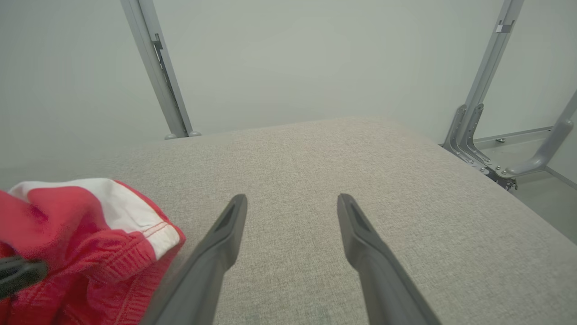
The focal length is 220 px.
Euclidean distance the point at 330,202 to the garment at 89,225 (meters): 0.188
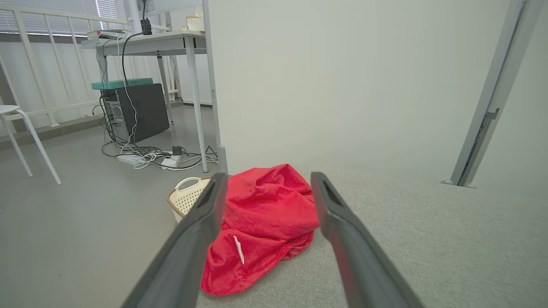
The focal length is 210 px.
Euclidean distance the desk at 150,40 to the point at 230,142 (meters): 0.735
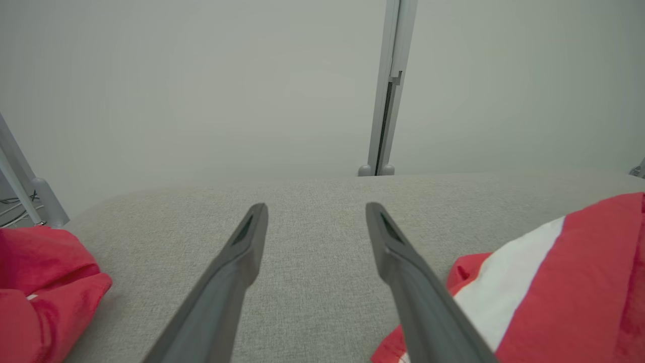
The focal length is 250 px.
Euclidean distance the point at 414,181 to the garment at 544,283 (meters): 0.254
